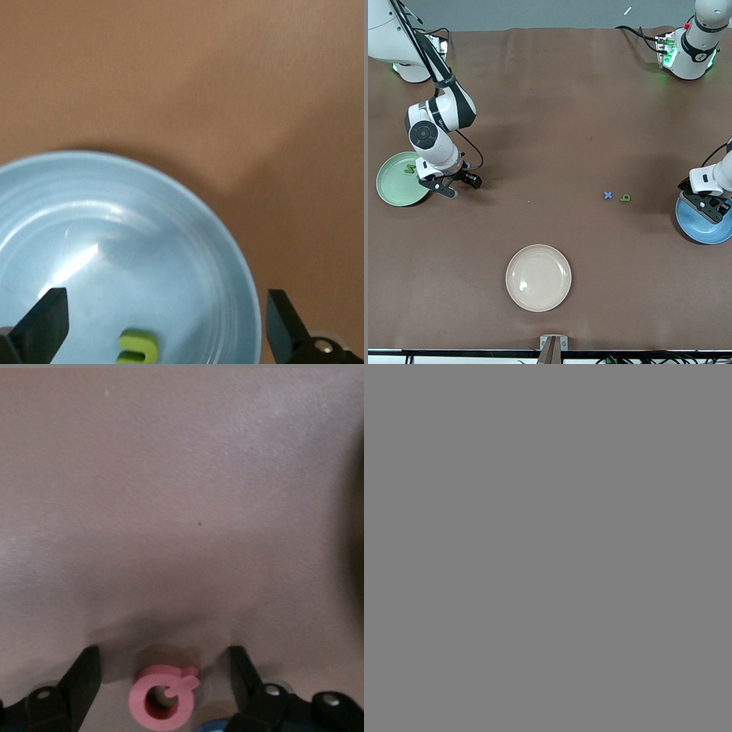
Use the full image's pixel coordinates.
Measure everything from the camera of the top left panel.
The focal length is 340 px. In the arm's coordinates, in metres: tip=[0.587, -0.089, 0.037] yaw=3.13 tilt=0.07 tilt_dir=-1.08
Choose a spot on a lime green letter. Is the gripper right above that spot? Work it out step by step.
Lime green letter: at (138, 353)
Going straight down, the gripper lands at: (173, 282)
Gap right in the picture ≈ -0.022 m
Gap up in the picture ≈ -0.044 m
Picture right, in the arm's axes = (cos(yaw), sin(yaw)) = (cos(3.13), sin(3.13)) = (-1.000, 0.012)
Picture up, in the arm's axes = (-sin(yaw), cos(yaw)) = (-0.012, -1.000)
Move = gap right × picture right + gap up × picture up = -0.022 × (-1.000, 0.012) + (-0.044) × (-0.012, -1.000) = (0.023, 0.044) m
Target = tip + move = (0.587, -0.089) + (0.023, 0.044) = (0.610, -0.045) m
Distance to move = √(0.023² + 0.044²) = 0.050 m
Lined up (within 0.02 m)? 0.050 ≥ 0.02, so no
